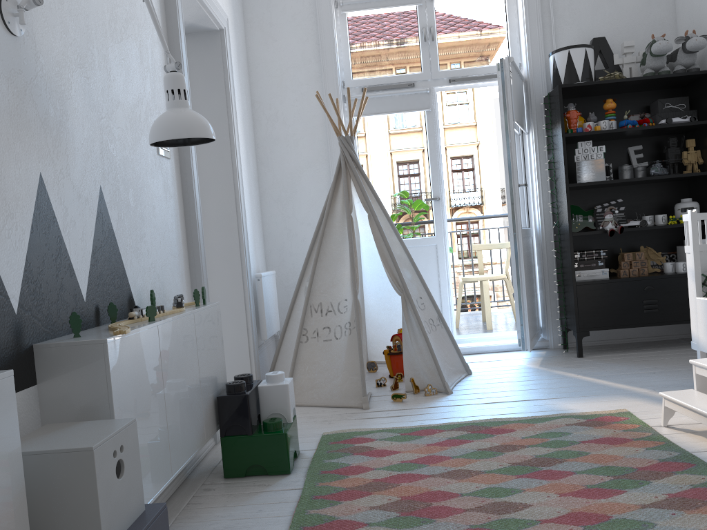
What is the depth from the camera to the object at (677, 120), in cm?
376.4
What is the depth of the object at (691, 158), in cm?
382.9
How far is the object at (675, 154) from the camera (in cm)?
389.5
